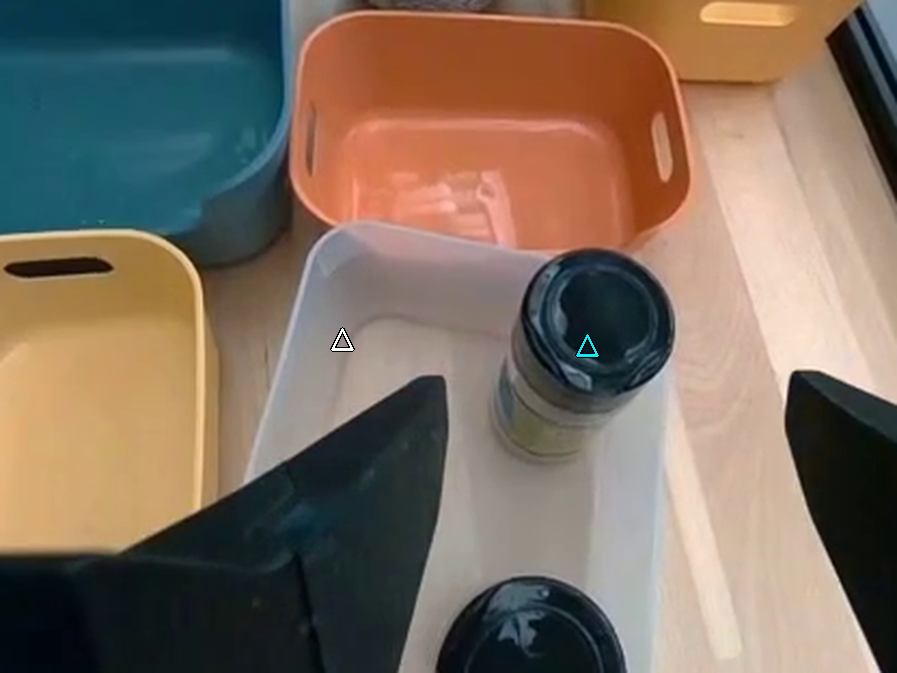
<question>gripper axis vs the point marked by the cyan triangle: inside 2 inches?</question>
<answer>Yes</answer>
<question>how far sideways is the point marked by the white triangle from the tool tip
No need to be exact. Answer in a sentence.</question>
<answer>With respect to the gripper tips, the lateral displacement of the point marked by the white triangle is 4 inches left.</answer>
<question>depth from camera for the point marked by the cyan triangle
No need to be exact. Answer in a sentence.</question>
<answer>The camera's distance to the point marked by the cyan triangle comes out to 8 inches.</answer>
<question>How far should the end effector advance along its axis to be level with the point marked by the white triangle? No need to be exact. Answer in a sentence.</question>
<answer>The along-axis distance from the fingertips to the point marked by the white triangle works out to 6 inches.</answer>
